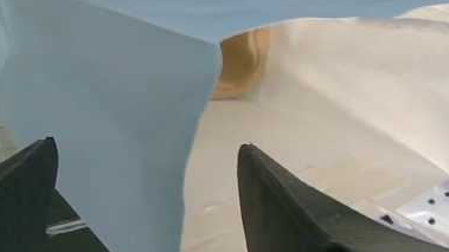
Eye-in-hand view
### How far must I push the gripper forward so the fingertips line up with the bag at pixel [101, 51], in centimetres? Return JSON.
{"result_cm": 4.7}

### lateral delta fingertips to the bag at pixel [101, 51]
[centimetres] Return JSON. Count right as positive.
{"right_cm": -1.9}

